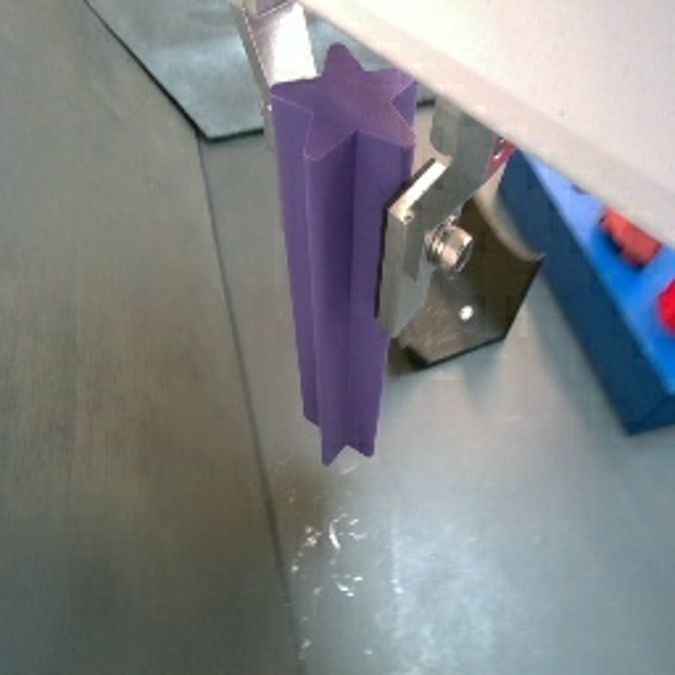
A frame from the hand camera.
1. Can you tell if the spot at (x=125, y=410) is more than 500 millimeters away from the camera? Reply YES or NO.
NO
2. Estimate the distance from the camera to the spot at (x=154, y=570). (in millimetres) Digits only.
199
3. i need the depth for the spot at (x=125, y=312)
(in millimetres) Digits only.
263
